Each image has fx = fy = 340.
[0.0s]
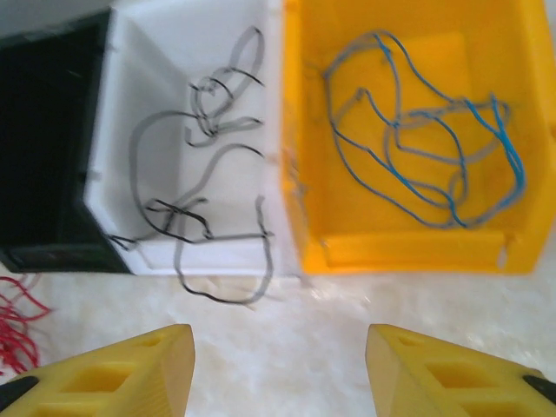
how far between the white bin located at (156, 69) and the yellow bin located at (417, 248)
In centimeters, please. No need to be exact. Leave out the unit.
22
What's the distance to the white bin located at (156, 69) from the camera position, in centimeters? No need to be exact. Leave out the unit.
26
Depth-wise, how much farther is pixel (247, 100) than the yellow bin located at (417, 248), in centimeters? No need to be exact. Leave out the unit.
10
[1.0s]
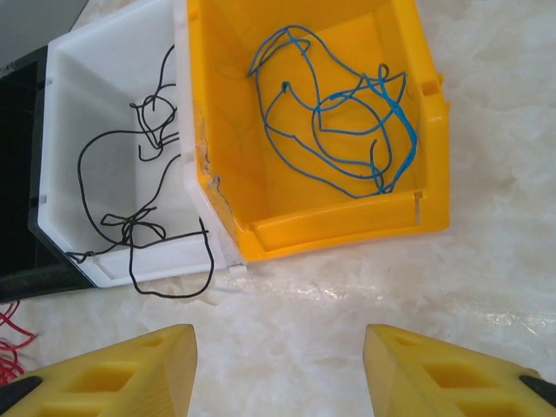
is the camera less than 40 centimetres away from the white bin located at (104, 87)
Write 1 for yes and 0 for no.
1
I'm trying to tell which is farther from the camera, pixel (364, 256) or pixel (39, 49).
pixel (39, 49)
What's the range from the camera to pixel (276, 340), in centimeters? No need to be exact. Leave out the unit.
23
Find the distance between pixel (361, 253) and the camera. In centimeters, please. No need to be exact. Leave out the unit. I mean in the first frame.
19
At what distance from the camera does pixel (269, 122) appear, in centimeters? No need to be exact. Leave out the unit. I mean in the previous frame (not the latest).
18
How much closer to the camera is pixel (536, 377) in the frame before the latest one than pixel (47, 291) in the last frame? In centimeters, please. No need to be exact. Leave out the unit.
21
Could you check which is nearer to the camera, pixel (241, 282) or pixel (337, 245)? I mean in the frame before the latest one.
pixel (337, 245)
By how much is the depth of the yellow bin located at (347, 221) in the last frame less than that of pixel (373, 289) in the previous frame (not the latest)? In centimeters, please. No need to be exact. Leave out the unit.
3
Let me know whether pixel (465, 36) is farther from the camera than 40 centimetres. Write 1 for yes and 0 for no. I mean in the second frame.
0
